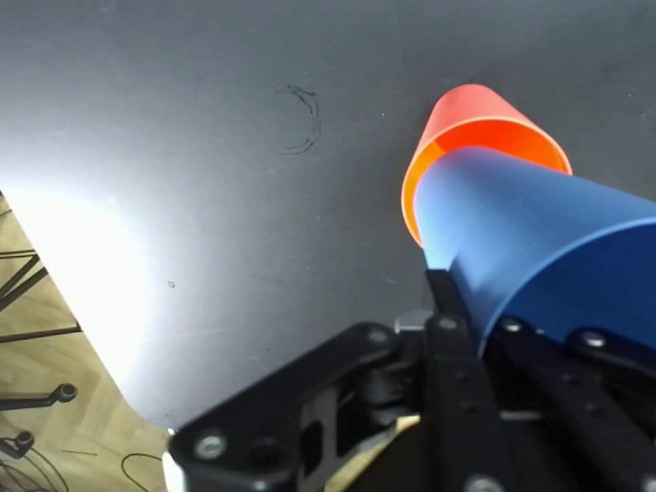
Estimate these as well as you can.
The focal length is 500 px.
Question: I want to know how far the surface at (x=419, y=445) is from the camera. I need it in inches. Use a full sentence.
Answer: In this image, the depth of the surface at (x=419, y=445) is roughly 3.5 in.

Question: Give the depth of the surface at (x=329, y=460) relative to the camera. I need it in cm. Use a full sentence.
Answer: The range from the camera to the surface at (x=329, y=460) is 10.7 cm.

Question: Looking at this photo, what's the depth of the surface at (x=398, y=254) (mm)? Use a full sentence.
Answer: Relative to the camera, the surface at (x=398, y=254) sits at a depth of 464 mm.

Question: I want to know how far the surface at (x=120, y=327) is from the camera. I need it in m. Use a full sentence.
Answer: Along the camera's viewing axis, the surface at (x=120, y=327) is 0.573 m out.

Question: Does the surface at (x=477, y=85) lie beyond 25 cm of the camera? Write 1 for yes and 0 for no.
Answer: 1

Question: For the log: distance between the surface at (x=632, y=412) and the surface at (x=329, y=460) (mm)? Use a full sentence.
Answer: The direct distance between the surface at (x=632, y=412) and the surface at (x=329, y=460) works out to 68 mm.

